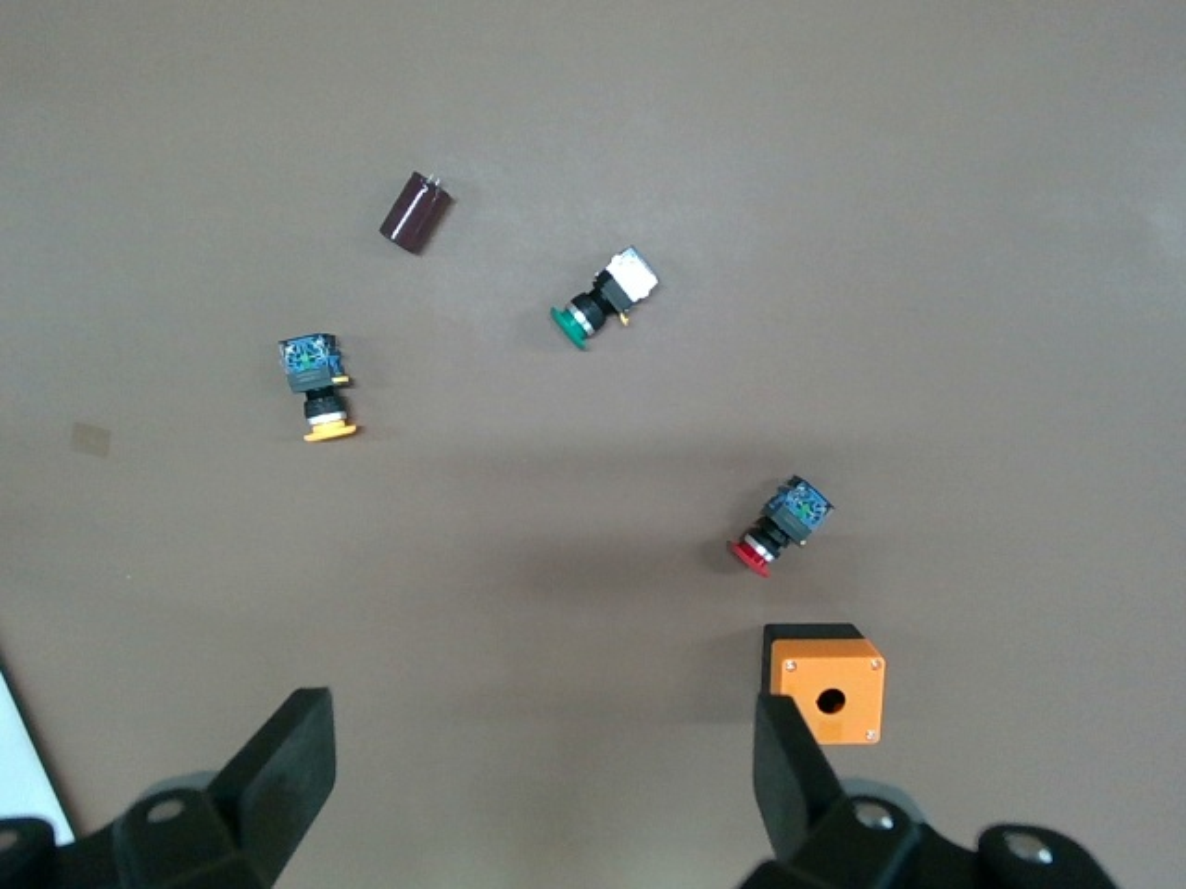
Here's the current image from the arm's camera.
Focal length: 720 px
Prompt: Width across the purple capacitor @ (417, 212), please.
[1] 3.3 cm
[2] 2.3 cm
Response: 1

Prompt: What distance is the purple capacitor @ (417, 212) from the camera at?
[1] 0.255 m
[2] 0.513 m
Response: 2

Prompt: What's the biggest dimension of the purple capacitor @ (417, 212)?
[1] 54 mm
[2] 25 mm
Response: 1

